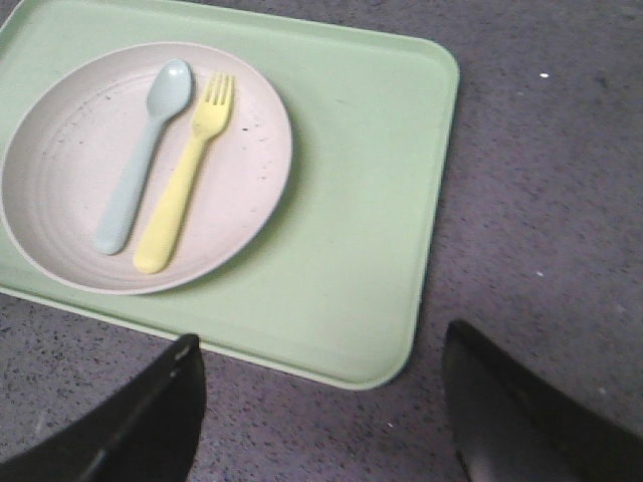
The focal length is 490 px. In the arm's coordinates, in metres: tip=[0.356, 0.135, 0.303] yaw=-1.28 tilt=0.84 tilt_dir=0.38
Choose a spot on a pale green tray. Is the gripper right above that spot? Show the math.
Pale green tray: at (317, 300)
Spot straight below the gripper: (363, 435)
Error right in the image ~ -0.025 m
Error up in the image ~ 0.078 m
Image right, in the arm's axes = (cos(yaw), sin(yaw)) = (cos(-1.28), sin(-1.28)) = (0.287, -0.958)
Image up, in the arm's axes = (-sin(yaw), cos(yaw)) = (0.958, 0.287)
Move = error right * image right + error up * image up = -0.025 * (0.287, -0.958) + 0.078 * (0.958, 0.287) = (0.068, 0.046) m
Target = tip + move = (0.356, 0.135) + (0.068, 0.046) = (0.424, 0.181) m
Length of the move = sqrt(0.068**2 + 0.046**2) = 0.082 m
Lined up (within 0.02 m)? 0.082 >= 0.02, so no
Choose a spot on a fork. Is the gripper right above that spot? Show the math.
Fork: at (155, 250)
Spot straight below the gripper: (363, 435)
Error right in the image ~ -0.129 m
Error up in the image ~ 0.112 m
Image right, in the arm's axes = (cos(yaw), sin(yaw)) = (cos(-1.28), sin(-1.28)) = (0.287, -0.958)
Image up, in the arm's axes = (-sin(yaw), cos(yaw)) = (0.958, 0.287)
Move = error right * image right + error up * image up = -0.129 * (0.287, -0.958) + 0.112 * (0.958, 0.287) = (0.070, 0.156) m
Target = tip + move = (0.356, 0.135) + (0.070, 0.156) = (0.426, 0.291) m
Length of the move = sqrt(0.070**2 + 0.156**2) = 0.171 m
Lined up (within 0.02 m)? 0.171 >= 0.02, so no
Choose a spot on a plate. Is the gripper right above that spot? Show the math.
Plate: at (67, 153)
Spot straight below the gripper: (363, 435)
Error right in the image ~ -0.205 m
Error up in the image ~ 0.193 m
Image right, in the arm's axes = (cos(yaw), sin(yaw)) = (cos(-1.28), sin(-1.28)) = (0.287, -0.958)
Image up, in the arm's axes = (-sin(yaw), cos(yaw)) = (0.958, 0.287)
Move = error right * image right + error up * image up = -0.205 * (0.287, -0.958) + 0.193 * (0.958, 0.287) = (0.126, 0.252) m
Target = tip + move = (0.356, 0.135) + (0.126, 0.252) = (0.482, 0.387) m
Length of the move = sqrt(0.126**2 + 0.252**2) = 0.282 m
Lined up (within 0.02 m)? 0.282 >= 0.02, so no
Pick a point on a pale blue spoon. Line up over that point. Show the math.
Pale blue spoon: at (171, 90)
Spot straight below the gripper: (363, 435)
Error right in the image ~ -0.132 m
Error up in the image ~ 0.241 m
Image right, in the arm's axes = (cos(yaw), sin(yaw)) = (cos(-1.28), sin(-1.28)) = (0.287, -0.958)
Image up, in the arm's axes = (-sin(yaw), cos(yaw)) = (0.958, 0.287)
Move = error right * image right + error up * image up = -0.132 * (0.287, -0.958) + 0.241 * (0.958, 0.287) = (0.193, 0.196) m
Target = tip + move = (0.356, 0.135) + (0.193, 0.196) = (0.549, 0.331) m
Length of the move = sqrt(0.193**2 + 0.196**2) = 0.275 m
Lined up to begin with (within 0.02 m)? 0.275 >= 0.02, so no
